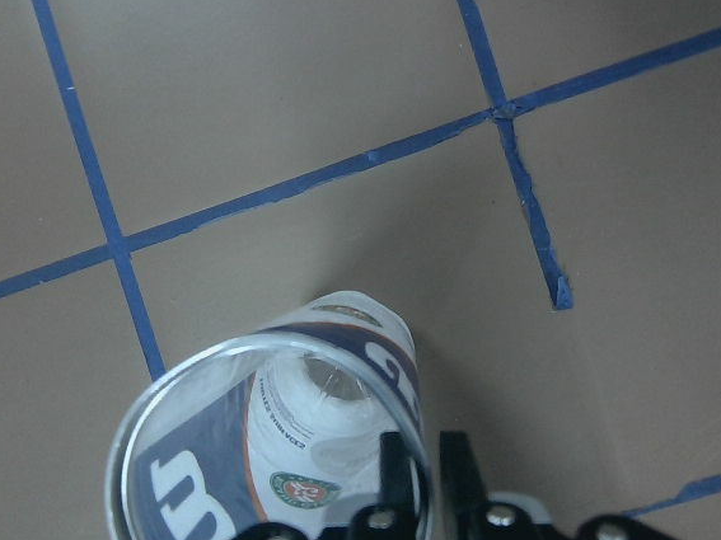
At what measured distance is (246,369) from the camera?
0.238m

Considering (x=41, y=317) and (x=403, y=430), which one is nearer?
(x=403, y=430)

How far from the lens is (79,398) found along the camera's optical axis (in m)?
0.374

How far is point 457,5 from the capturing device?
33.4cm

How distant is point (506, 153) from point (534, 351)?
0.115m

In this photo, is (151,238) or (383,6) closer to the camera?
(383,6)

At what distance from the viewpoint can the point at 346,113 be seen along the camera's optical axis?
1.131 ft

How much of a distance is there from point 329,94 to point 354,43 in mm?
32

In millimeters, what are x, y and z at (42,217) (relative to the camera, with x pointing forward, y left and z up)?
(372, 198, 33)

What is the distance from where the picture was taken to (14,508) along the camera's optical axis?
0.383 meters

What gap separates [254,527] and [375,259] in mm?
243

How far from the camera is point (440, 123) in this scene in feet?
1.109

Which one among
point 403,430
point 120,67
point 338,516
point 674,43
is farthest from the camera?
point 120,67

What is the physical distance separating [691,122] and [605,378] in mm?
150

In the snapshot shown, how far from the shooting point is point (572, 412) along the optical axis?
336 millimetres

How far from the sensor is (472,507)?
4.76 inches

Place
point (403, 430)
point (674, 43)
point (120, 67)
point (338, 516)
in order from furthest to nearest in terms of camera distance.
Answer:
point (120, 67)
point (674, 43)
point (338, 516)
point (403, 430)

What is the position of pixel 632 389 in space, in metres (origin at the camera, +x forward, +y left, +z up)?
(0.331, -0.154, -0.068)

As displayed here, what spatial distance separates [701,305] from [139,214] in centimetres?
33.2

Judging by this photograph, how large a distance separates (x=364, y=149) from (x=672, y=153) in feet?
0.566

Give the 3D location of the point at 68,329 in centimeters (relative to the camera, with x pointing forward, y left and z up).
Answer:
(37.3, 18.2, -3.7)

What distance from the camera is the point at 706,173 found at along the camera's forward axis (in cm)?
32.0

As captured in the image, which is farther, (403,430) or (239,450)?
(239,450)
